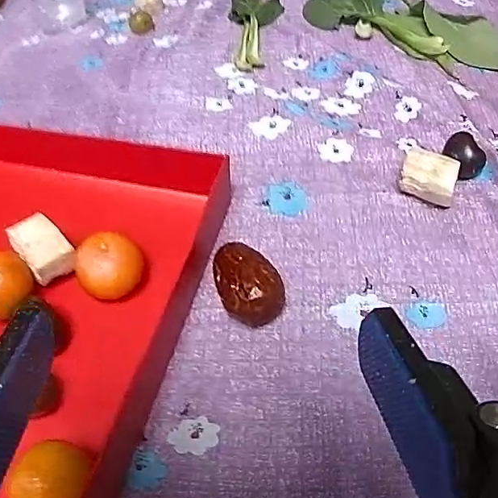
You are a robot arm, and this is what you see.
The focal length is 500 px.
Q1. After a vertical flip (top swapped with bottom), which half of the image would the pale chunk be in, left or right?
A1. right

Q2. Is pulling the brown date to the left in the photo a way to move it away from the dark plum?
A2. yes

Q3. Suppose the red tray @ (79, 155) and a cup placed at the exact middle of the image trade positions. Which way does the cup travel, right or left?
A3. left

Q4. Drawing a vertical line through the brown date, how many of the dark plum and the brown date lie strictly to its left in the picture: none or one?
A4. none

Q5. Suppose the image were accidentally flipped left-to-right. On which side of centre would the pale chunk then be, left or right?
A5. left

